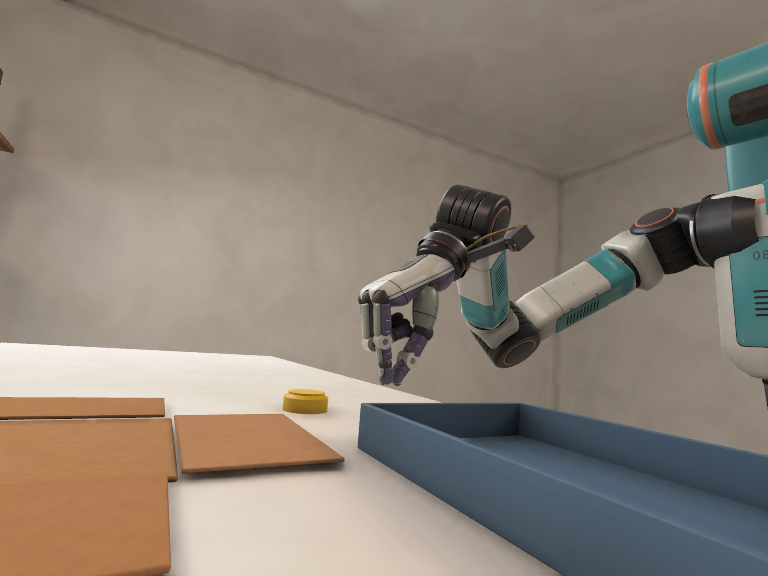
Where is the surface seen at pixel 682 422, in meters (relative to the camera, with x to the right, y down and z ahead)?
(2.543, 1.146, 3.517)

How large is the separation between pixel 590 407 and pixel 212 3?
475.2cm

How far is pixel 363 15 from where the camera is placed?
2688 millimetres

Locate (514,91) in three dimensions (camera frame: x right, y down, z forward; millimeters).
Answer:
(1060, -1597, 3355)

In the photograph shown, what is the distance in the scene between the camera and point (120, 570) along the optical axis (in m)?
0.11

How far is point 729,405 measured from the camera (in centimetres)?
324.6

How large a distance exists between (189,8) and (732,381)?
4.82 m

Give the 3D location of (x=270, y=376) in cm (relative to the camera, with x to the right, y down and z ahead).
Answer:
(-19.5, 15.2, 71.1)

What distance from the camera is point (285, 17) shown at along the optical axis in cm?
275.5

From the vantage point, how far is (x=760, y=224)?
1.997 ft

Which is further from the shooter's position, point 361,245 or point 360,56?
point 361,245

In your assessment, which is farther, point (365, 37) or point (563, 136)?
point (563, 136)

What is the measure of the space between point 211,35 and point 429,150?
2.08m

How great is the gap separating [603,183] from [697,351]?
1952 millimetres

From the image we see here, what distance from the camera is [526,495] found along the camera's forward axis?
0.15 m

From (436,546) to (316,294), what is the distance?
3.32m

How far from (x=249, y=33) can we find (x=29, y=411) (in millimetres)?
3320

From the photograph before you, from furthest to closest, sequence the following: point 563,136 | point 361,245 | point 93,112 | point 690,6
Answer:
point 563,136 > point 361,245 > point 93,112 > point 690,6

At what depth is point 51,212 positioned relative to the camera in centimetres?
263.1

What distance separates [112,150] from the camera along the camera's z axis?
2.82 meters

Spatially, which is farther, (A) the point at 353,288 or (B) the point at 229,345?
(A) the point at 353,288

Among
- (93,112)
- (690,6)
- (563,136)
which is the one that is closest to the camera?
(690,6)

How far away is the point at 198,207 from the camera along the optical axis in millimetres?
3046
